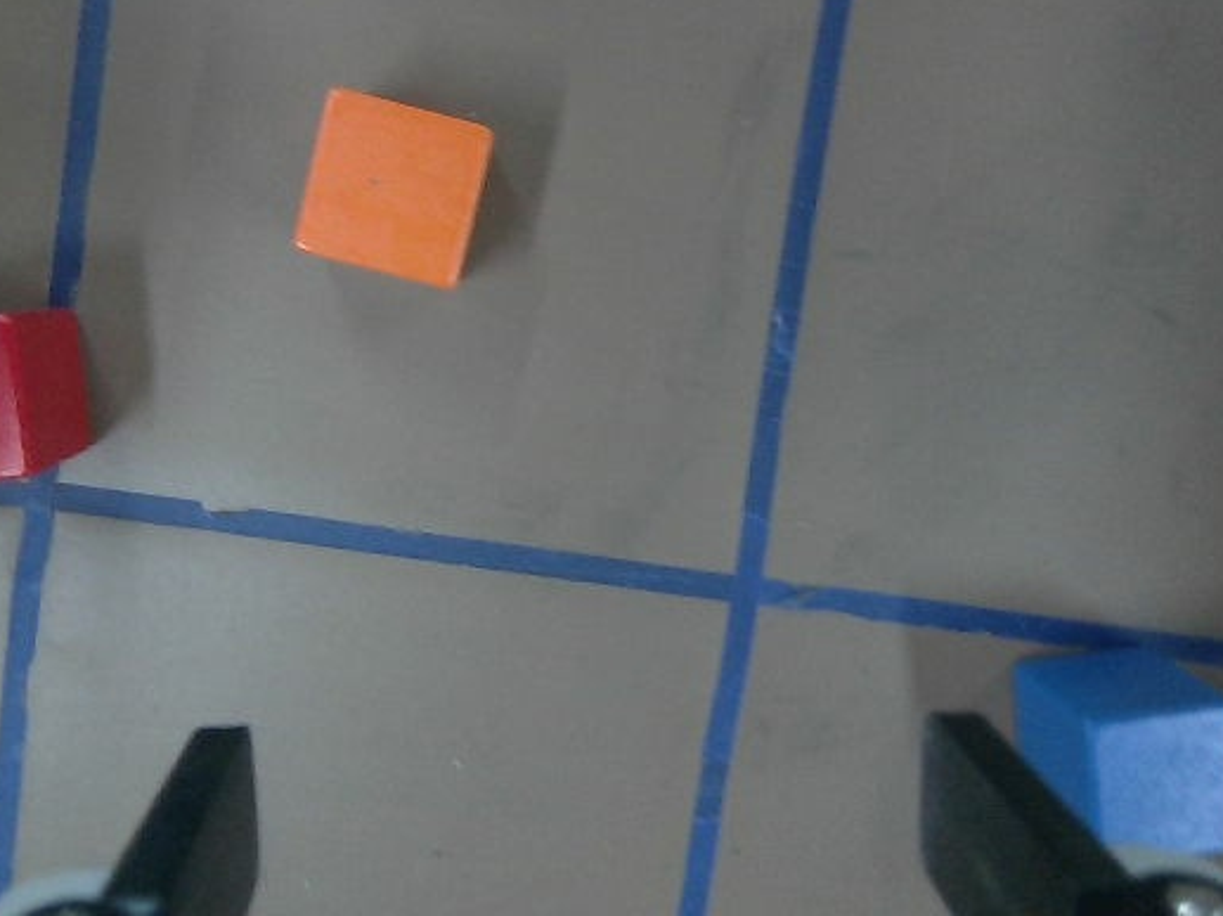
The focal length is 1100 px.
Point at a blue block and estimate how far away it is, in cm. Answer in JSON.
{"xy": [1134, 739], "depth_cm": 33.9}
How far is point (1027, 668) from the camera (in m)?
0.384
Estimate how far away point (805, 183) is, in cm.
37.4
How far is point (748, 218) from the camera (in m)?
0.374
